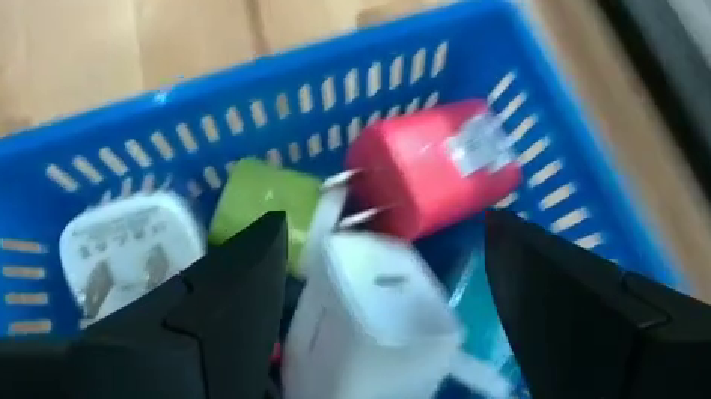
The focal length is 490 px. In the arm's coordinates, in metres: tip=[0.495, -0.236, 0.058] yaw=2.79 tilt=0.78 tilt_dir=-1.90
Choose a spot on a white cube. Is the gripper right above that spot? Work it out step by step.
White cube: at (375, 315)
Where the gripper would land: (395, 244)
Gap right in the image ~ -0.006 m
Gap up in the image ~ -0.018 m
Image right, in the arm's axes = (cos(yaw), sin(yaw)) = (cos(2.79), sin(2.79)) = (-0.939, 0.344)
Image up, in the arm's axes = (-sin(yaw), cos(yaw)) = (-0.344, -0.939)
Move = gap right * image right + gap up * image up = -0.006 * (-0.939, 0.344) + (-0.018) * (-0.344, -0.939) = (0.012, 0.015) m
New position = tip + move = (0.495, -0.236) + (0.012, 0.015) = (0.507, -0.221) m
Distance to move = sqrt(0.012**2 + 0.015**2) = 0.019 m
Lined up (within 0.02 m)? 0.019 < 0.02, so yes
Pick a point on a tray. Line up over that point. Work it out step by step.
Tray: at (321, 51)
Where the gripper would land: (395, 244)
Gap right in the image ~ -0.019 m
Gap up in the image ~ 0.048 m
Image right, in the arm's axes = (cos(yaw), sin(yaw)) = (cos(2.79), sin(2.79)) = (-0.939, 0.344)
Image up, in the arm's axes = (-sin(yaw), cos(yaw)) = (-0.344, -0.939)
Move = gap right * image right + gap up * image up = -0.019 * (-0.939, 0.344) + 0.048 * (-0.344, -0.939) = (0.001, -0.052) m
New position = tip + move = (0.495, -0.236) + (0.001, -0.052) = (0.496, -0.288) m
Distance to move = sqrt(0.001**2 + (-0.052)**2) = 0.052 m
Already lined up (within 0.02 m)? 0.052 >= 0.02, so no
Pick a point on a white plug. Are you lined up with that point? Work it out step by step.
White plug: at (128, 247)
Where the gripper would land: (395, 244)
Gap right in the image ~ -0.061 m
Gap up in the image ~ -0.003 m
Image right, in the arm's axes = (cos(yaw), sin(yaw)) = (cos(2.79), sin(2.79)) = (-0.939, 0.344)
Image up, in the arm's axes = (-sin(yaw), cos(yaw)) = (-0.344, -0.939)
Move = gap right * image right + gap up * image up = -0.061 * (-0.939, 0.344) + (-0.003) * (-0.344, -0.939) = (0.058, -0.018) m
New position = tip + move = (0.495, -0.236) + (0.058, -0.018) = (0.553, -0.254) m
Distance to move = sqrt(0.058**2 + (-0.018)**2) = 0.061 m
Lined up (within 0.02 m)? 0.061 >= 0.02, so no
